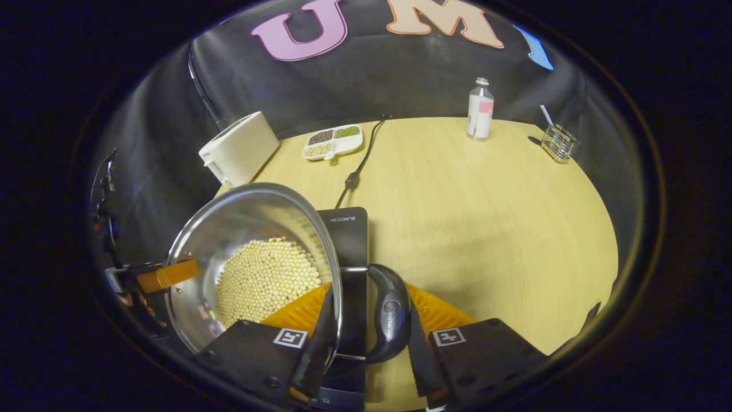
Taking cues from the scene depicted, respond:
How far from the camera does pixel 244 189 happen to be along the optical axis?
0.187 meters

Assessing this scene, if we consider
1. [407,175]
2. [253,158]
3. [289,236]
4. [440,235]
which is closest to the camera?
[289,236]

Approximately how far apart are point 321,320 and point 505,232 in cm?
28.8

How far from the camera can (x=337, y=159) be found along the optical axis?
1.374 ft

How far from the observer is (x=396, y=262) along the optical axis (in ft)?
0.796

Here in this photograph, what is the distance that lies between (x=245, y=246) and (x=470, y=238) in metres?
0.329

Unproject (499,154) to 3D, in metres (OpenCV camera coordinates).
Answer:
(0.323, -0.156, 0.344)

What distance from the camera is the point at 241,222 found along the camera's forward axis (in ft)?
0.684

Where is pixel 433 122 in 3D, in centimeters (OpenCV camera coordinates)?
(20.2, -30.1, 47.4)

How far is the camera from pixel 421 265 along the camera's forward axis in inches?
9.17

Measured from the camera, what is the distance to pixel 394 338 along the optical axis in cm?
7.9

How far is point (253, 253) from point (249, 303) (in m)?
0.079

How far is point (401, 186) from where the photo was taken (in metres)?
0.331

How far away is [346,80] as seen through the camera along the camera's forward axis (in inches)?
16.07

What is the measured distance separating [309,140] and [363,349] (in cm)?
55.1

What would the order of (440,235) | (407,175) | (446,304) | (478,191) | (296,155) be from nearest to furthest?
(446,304)
(440,235)
(478,191)
(407,175)
(296,155)

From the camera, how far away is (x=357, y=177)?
355 mm

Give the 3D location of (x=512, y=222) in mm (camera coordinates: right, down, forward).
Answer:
(243, 23, 237)

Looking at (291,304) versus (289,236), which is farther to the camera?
(289,236)

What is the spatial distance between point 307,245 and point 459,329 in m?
0.177

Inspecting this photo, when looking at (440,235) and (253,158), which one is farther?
(253,158)

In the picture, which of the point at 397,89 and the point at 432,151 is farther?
the point at 397,89

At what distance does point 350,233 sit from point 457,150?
0.338m
